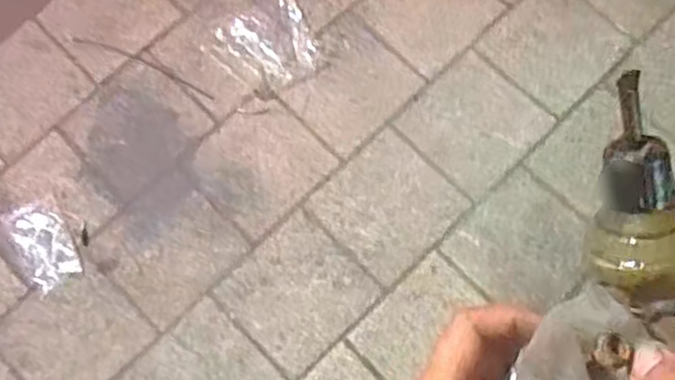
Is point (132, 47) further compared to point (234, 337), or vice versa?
point (132, 47)

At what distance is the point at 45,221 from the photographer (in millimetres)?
1433

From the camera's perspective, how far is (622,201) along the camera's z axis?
0.326m

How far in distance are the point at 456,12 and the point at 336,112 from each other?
1.117 ft

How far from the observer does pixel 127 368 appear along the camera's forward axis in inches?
53.07

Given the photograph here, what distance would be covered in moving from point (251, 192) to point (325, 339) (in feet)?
1.059

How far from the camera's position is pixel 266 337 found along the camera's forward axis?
52.76 inches

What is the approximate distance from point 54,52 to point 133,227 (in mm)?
428

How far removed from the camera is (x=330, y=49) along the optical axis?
151.0 centimetres

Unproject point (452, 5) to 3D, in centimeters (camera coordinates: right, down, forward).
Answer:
(24.5, -39.3, 151.2)

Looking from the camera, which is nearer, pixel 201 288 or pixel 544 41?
pixel 201 288

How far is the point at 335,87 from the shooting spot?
1476mm

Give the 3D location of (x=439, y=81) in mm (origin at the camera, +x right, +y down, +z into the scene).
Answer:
(214, -227, 1485)

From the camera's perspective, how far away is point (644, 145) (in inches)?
12.49

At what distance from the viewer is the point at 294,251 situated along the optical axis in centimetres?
139.1

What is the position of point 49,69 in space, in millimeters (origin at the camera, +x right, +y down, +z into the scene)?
(-607, -254, 1510)

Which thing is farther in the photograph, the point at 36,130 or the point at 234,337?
the point at 36,130

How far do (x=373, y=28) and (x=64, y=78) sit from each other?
0.661 metres

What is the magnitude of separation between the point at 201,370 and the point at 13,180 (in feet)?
1.870

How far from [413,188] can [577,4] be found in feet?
1.798

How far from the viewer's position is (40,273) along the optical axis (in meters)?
1.406
